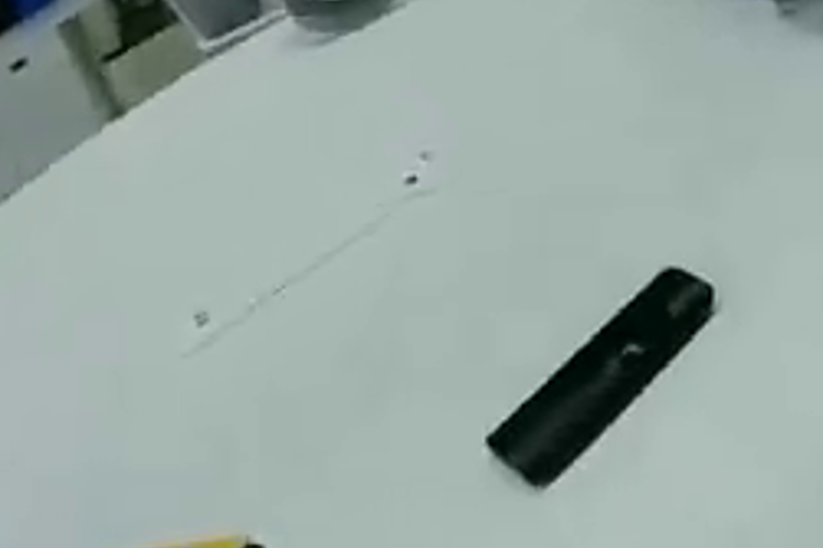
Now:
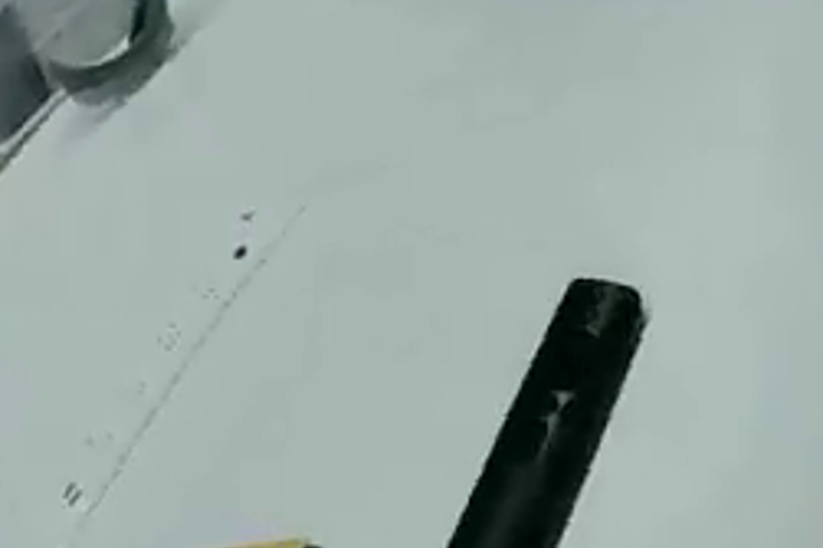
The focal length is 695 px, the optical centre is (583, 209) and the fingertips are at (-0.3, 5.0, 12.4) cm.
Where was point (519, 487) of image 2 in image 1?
[572, 403]
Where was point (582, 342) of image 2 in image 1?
[659, 314]
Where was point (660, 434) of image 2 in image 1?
[703, 400]
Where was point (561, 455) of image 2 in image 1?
[613, 391]
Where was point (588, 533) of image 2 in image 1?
[616, 451]
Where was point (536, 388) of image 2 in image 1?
[610, 337]
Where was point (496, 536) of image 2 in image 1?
[541, 433]
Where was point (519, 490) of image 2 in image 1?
[571, 405]
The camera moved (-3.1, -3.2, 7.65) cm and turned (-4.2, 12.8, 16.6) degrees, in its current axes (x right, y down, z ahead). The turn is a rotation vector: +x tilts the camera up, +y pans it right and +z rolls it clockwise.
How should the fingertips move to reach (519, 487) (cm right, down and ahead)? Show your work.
In image 1: (572, 403)
Lens distortion: too large to triangulate
Depth ≈ 27.2 cm
Right of the camera ≈ -2.7 cm
Down from the camera ≈ 11.6 cm
From the fingertips = (right, down, depth) - fingertips = (-2.7, 11.6, 27.2) - (-0.3, 5.0, 12.4) = (-2.4, 6.6, 14.8) cm
If I closed now, would that point be between the fingertips? no
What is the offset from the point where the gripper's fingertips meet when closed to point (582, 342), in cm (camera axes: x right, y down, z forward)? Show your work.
In image 1: (659, 314)
Lens distortion: small
With the camera's turn undone = (659, 314) rotated by (4.2, -12.8, -16.6) degrees = (525, 259)
Parallax in y = 259 - 342 = -83 px
Pixels from centre = 259 - 209 = 50 px
Depth = (focal length · move down - pixels from centre · move ahead) / parallax = (695 · (-3.2) - 50 · 7.65) / (-83) = (-2224 - 382.5) / (-83) = -2606.5 / (-83) = 31.4 cm
Right of the camera = (x - centre x) · depth / focal length = (582 - 583) · 31.4 / 695 = 0.0 cm
Down from the camera = (y - centre y) · depth / focal length = (342 - 209) · 31.4 / 695 = 6.0 cm
From the fingertips = (right, down, depth) - fingertips = (0.0, 6.0, 31.4) - (-0.3, 5.0, 12.4) = (0.3, 1.0, 19.0) cm
If I closed now, would that point be between the fingertips? no
